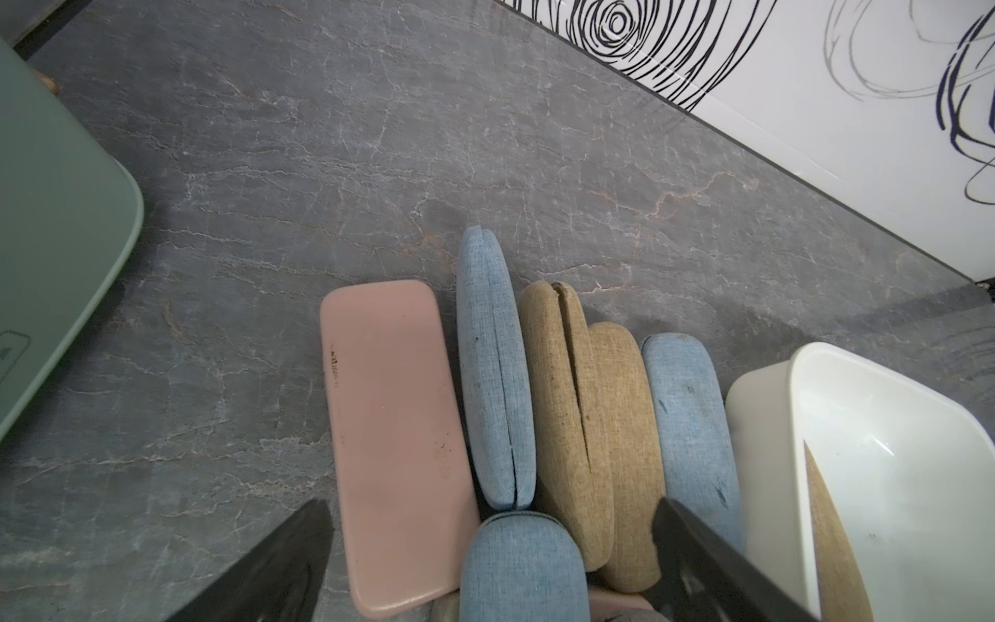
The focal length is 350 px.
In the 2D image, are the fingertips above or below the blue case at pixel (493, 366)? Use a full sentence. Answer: In the 2D image, the fingertips are below the blue case at pixel (493, 366).
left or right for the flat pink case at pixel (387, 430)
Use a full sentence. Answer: In this image, the flat pink case at pixel (387, 430) sits on the gripper's left.
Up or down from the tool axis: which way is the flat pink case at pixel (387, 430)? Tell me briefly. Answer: Shift down.
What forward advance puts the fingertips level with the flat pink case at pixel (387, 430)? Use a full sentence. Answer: The forward offset of the flat pink case at pixel (387, 430) from the gripper's fingertips along the tool axis is 80 mm.
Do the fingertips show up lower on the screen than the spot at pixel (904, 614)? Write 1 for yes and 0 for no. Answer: 0.
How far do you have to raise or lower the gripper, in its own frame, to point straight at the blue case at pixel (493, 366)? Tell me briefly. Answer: Go 21 mm down.
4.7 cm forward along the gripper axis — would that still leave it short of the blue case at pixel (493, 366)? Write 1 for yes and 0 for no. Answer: 1
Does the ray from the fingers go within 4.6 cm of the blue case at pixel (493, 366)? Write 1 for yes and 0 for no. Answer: 1
